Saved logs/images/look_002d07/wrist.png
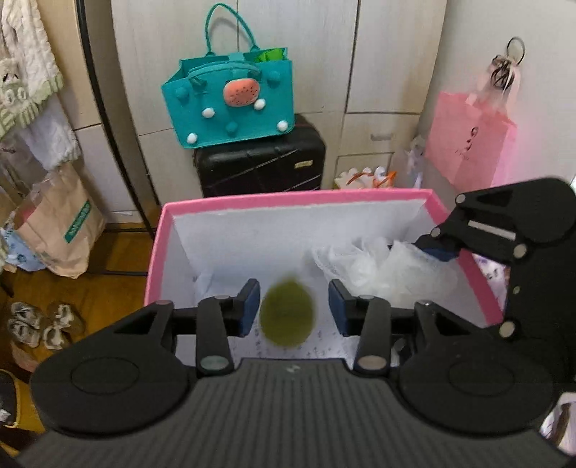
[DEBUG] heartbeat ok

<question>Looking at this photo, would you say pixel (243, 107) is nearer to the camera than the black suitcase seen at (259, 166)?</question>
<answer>yes</answer>
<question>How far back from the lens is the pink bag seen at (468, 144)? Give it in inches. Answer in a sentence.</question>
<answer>The distance between the lens and the pink bag seen at (468, 144) is 25.0in.</answer>
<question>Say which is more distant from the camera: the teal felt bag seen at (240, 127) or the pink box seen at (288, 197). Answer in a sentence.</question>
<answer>Of the teal felt bag seen at (240, 127) and the pink box seen at (288, 197), the camera is farther from the teal felt bag.</answer>
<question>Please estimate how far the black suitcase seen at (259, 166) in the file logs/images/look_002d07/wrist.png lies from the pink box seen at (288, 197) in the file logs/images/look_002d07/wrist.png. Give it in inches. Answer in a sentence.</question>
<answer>Between the black suitcase seen at (259, 166) in the file logs/images/look_002d07/wrist.png and the pink box seen at (288, 197) in the file logs/images/look_002d07/wrist.png, the distance is 20.2in.</answer>
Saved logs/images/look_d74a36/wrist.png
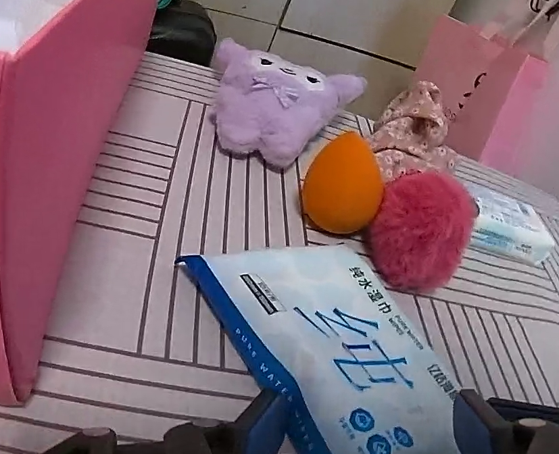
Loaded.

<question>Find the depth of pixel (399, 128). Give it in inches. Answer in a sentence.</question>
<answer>Seen from the camera, pixel (399, 128) lies at a depth of 11.3in.</answer>
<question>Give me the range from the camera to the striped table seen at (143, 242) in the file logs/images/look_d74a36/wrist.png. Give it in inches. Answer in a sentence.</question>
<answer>The z-distance from the camera to the striped table seen at (143, 242) in the file logs/images/look_d74a36/wrist.png is 8.2in.</answer>
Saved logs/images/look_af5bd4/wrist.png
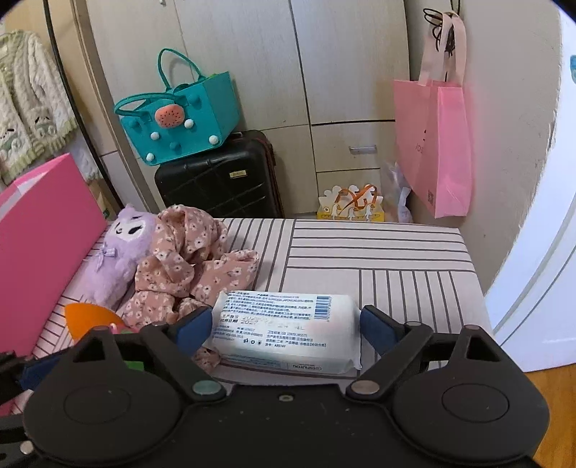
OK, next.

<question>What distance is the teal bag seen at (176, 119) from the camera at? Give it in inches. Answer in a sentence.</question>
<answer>The z-distance from the camera to the teal bag seen at (176, 119) is 24.3in.</answer>
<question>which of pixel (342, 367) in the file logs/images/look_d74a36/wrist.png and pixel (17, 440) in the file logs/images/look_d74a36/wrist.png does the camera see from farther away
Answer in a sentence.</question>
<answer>Of the pair pixel (342, 367) in the file logs/images/look_d74a36/wrist.png and pixel (17, 440) in the file logs/images/look_d74a36/wrist.png, the one farther out is pixel (342, 367) in the file logs/images/look_d74a36/wrist.png.</answer>
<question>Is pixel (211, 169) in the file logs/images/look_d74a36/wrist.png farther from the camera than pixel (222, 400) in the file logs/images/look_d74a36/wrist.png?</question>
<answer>yes</answer>
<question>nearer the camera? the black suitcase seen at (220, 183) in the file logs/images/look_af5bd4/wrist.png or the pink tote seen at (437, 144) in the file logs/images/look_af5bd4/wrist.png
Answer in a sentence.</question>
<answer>Of the black suitcase seen at (220, 183) in the file logs/images/look_af5bd4/wrist.png and the pink tote seen at (437, 144) in the file logs/images/look_af5bd4/wrist.png, nearest the camera position is the pink tote.</answer>
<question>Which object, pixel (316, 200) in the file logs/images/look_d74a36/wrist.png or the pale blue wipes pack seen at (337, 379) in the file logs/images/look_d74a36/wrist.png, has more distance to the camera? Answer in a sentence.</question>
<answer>Looking at pixel (316, 200) in the file logs/images/look_d74a36/wrist.png and the pale blue wipes pack seen at (337, 379) in the file logs/images/look_d74a36/wrist.png, the one further back is pixel (316, 200) in the file logs/images/look_d74a36/wrist.png.</answer>
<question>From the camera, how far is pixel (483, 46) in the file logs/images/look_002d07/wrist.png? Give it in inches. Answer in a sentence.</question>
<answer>Pixel (483, 46) in the file logs/images/look_002d07/wrist.png lies at roughly 20.9in from the camera.</answer>
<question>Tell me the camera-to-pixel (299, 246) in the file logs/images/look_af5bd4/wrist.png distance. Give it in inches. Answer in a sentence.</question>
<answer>The distance from the camera to pixel (299, 246) in the file logs/images/look_af5bd4/wrist.png is 8.5in.</answer>
